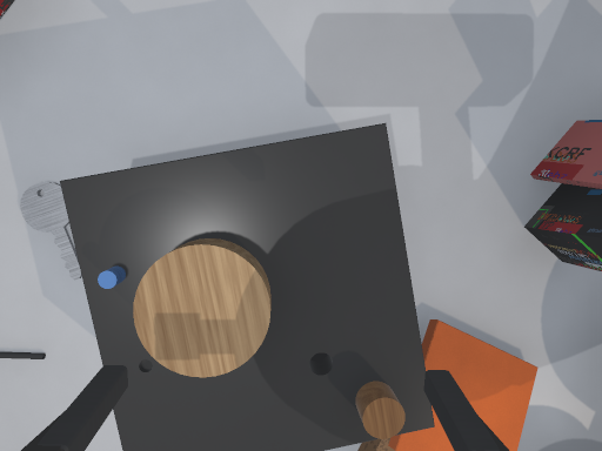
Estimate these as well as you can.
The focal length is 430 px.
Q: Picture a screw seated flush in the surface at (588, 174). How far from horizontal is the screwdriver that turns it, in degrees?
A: 12°
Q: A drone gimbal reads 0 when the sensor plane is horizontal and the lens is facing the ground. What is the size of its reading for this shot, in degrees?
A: 6°
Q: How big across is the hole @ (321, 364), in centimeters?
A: 1 centimeter
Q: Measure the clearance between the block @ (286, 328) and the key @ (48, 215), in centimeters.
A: 3 centimeters
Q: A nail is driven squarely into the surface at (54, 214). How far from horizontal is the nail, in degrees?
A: 90°
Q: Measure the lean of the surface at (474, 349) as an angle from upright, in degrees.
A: 71°
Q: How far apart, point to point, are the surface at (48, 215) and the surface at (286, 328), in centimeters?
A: 16 centimeters
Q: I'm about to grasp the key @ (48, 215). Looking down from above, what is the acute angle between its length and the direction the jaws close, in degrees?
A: 78°
